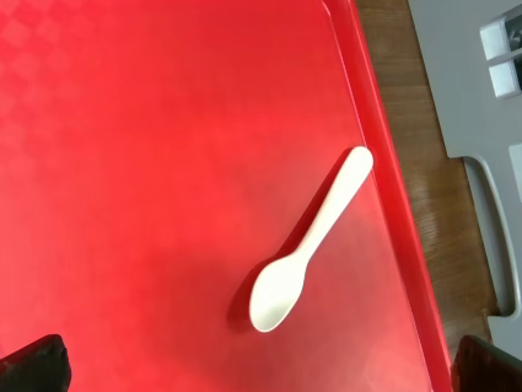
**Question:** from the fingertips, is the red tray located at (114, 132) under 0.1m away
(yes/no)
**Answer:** No.

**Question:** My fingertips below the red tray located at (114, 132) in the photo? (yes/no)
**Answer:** Yes.

